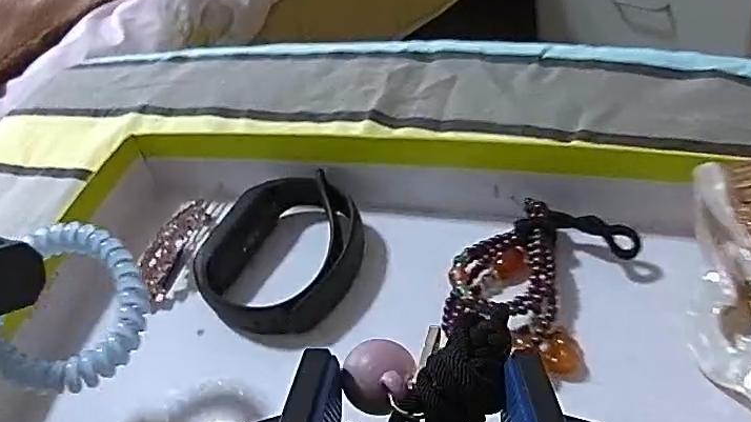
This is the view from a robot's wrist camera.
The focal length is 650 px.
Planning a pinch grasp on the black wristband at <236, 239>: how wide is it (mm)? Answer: 62 millimeters
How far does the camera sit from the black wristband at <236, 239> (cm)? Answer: Roughly 22.6 centimeters from the viewpoint.
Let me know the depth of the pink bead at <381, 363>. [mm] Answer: The depth is 122 millimeters.
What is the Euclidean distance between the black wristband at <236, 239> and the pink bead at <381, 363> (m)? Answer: Approximately 0.121 meters.
